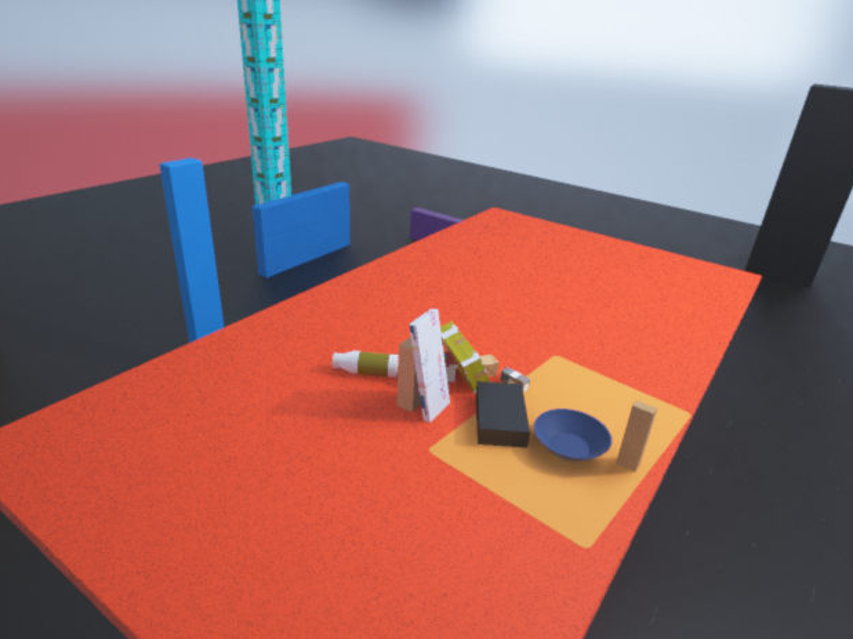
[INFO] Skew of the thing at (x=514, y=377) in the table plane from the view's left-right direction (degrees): 44
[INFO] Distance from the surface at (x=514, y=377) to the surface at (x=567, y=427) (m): 0.155
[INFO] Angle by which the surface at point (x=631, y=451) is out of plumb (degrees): 0
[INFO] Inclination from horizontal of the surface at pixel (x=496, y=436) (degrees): 88
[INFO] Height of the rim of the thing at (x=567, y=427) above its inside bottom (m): 0.031
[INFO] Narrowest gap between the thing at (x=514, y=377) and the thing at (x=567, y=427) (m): 0.101
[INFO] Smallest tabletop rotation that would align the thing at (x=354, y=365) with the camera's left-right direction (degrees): 5
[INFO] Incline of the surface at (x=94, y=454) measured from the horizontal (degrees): 0
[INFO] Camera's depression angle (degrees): 28
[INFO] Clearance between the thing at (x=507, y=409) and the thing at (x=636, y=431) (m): 0.148
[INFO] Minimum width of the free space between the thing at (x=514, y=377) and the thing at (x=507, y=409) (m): 0.022
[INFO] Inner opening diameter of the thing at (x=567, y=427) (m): 0.124
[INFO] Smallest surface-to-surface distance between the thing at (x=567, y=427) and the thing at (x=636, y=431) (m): 0.014
